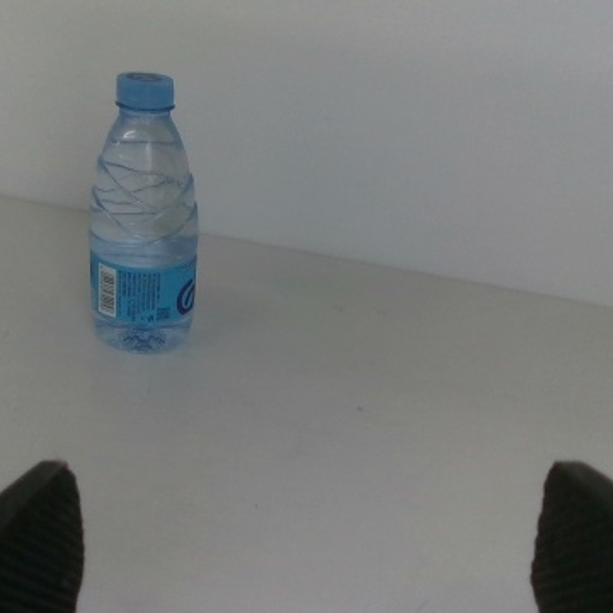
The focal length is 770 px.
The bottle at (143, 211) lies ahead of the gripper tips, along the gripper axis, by 328 millimeters.
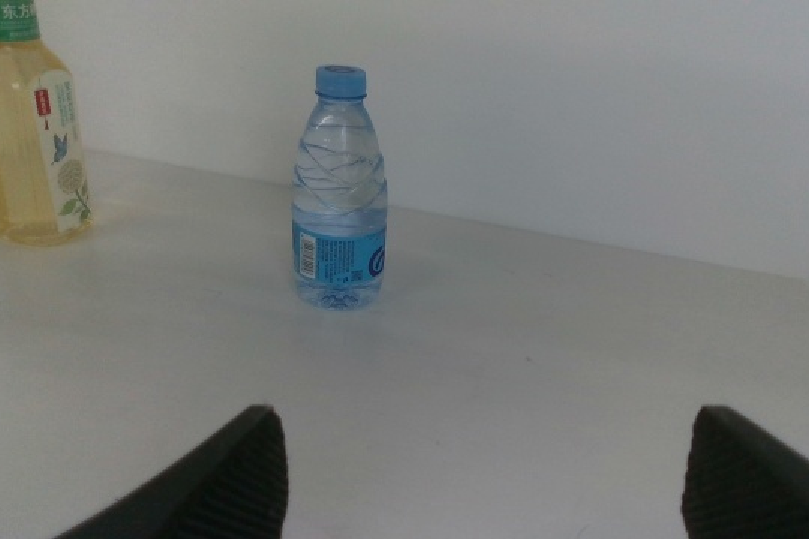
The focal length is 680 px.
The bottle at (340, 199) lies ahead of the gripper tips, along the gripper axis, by 329 millimeters.
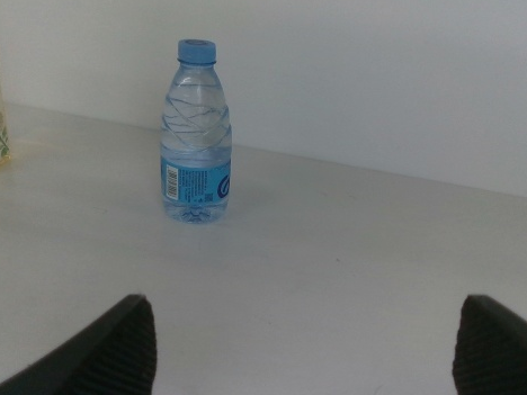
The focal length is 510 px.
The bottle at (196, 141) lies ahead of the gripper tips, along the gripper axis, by 329 millimeters.
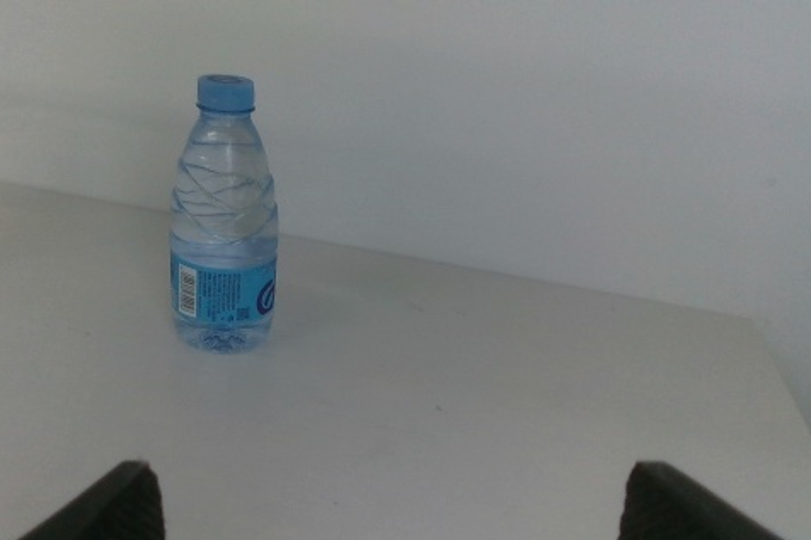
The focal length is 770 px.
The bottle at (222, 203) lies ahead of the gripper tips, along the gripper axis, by 329 millimeters.
